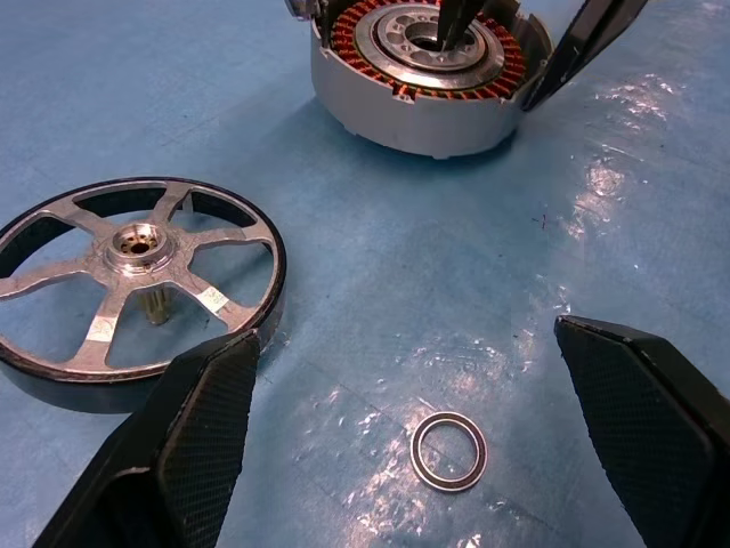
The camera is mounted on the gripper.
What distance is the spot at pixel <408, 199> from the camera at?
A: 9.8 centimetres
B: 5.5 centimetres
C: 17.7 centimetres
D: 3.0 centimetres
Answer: C
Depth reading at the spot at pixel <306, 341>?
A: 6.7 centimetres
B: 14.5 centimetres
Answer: B
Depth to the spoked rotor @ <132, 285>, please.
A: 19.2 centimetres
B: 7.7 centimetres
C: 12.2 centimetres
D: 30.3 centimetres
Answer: C
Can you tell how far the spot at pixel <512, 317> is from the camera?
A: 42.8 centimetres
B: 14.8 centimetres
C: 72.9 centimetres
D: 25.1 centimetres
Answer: B
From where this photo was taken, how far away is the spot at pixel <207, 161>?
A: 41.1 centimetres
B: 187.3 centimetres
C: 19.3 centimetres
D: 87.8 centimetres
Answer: C
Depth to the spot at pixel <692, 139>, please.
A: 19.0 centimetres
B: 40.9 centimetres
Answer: A
